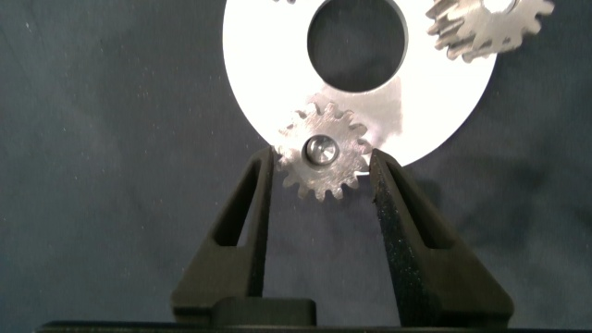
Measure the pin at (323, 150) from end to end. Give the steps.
True size: about 1.4 cm
Edges: (304, 150), (339, 150)
Apparent size = 339 - 304 = 35 px
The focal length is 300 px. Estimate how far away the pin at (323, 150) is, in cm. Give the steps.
Depth = focal length * true size / apparent size = 300 * 1.4 / 35 = 12.0 cm
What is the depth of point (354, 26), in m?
0.15
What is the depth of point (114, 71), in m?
0.17
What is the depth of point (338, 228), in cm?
18.0
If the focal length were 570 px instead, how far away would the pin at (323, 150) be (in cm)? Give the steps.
Depth = focal length * true size / apparent size = 570 * 1.4 / 35 = 22.8 cm
